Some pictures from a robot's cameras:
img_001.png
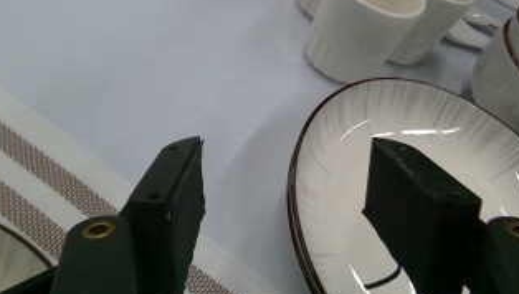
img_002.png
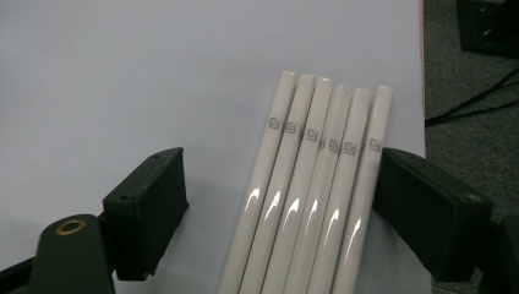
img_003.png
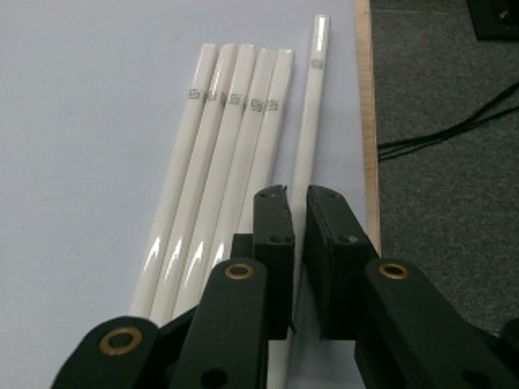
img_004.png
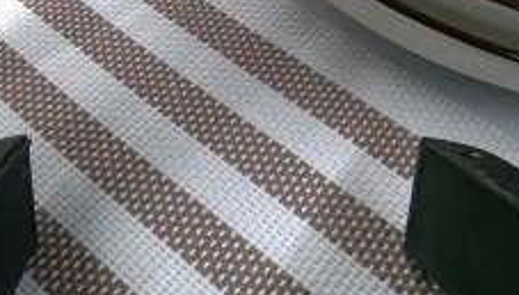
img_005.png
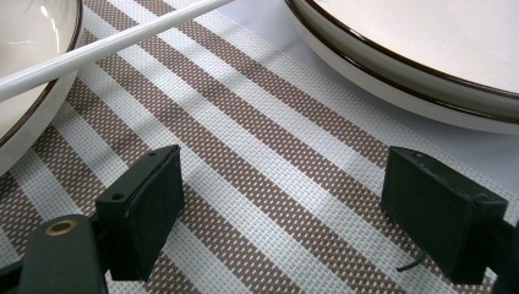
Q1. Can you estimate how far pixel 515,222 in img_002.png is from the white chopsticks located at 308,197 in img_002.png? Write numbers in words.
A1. six centimetres

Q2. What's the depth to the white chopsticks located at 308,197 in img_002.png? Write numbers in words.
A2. ten centimetres

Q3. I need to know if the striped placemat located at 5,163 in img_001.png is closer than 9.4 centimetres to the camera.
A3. no

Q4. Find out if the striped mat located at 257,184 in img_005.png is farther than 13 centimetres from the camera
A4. no

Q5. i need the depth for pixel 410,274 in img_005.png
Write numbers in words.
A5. nine centimetres

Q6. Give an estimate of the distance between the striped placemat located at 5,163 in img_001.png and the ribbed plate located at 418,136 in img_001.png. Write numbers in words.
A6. twenty-four centimetres

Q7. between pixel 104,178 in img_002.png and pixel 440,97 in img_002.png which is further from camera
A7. pixel 440,97 in img_002.png

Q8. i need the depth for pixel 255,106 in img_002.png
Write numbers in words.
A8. twelve centimetres

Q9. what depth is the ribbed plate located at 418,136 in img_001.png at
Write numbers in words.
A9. twenty-four centimetres

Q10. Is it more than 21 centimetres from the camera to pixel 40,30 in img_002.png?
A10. no

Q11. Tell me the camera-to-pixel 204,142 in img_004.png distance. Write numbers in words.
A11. eleven centimetres

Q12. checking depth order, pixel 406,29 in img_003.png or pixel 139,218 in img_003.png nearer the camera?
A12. pixel 139,218 in img_003.png

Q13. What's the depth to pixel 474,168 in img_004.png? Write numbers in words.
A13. eight centimetres

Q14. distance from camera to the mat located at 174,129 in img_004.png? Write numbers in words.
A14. eleven centimetres

